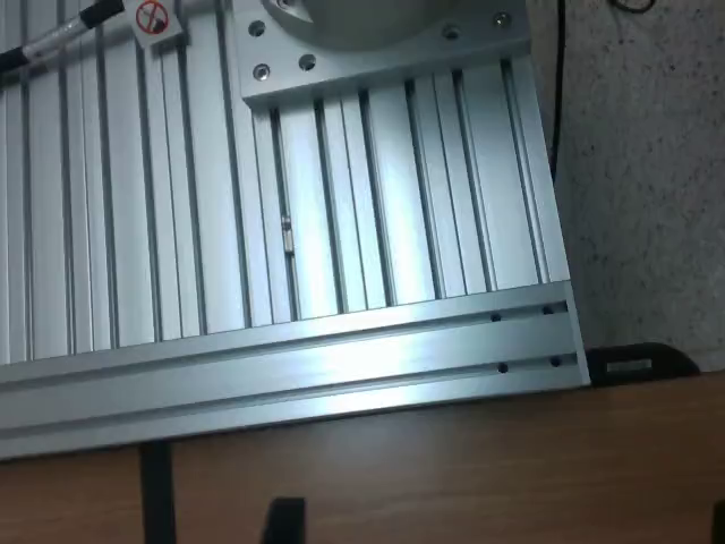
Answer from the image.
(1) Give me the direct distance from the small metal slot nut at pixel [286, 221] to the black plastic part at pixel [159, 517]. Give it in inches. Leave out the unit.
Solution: 8.7
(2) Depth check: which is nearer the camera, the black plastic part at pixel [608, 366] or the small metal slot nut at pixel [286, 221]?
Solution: small metal slot nut
